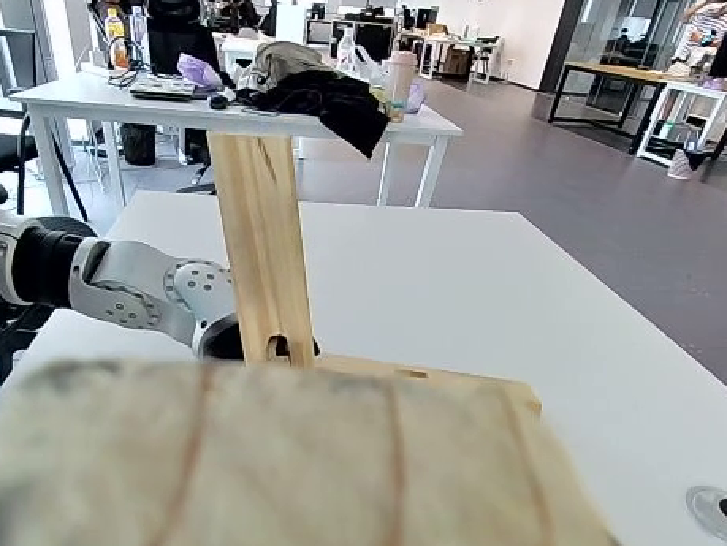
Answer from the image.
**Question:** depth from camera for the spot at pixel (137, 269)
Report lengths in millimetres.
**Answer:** About 328 mm from the camera.

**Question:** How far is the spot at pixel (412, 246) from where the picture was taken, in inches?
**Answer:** 28 in or so.

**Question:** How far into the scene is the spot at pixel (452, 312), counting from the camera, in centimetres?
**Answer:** 55 cm or so.

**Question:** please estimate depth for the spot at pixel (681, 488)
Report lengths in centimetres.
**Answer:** That's 36 cm.

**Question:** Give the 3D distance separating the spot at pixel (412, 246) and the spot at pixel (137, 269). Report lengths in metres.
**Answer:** ~0.44 m

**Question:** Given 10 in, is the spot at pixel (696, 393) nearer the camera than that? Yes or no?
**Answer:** no

